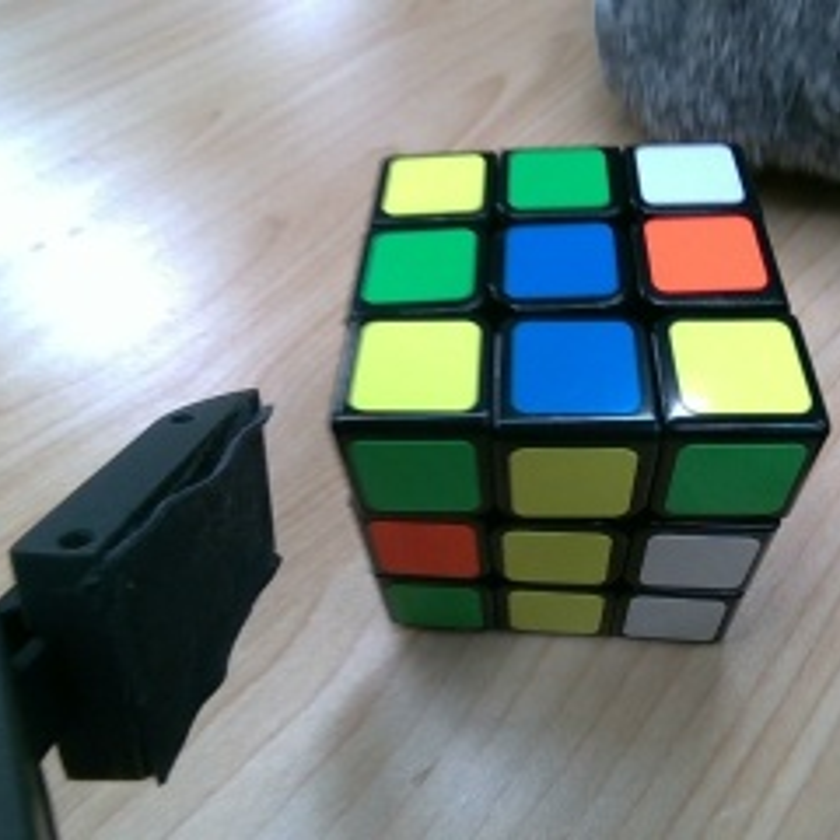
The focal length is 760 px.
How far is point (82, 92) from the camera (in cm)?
25.9
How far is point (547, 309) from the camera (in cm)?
8.3
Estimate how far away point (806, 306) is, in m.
0.172
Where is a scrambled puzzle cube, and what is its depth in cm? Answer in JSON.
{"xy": [582, 411], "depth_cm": 7.5}
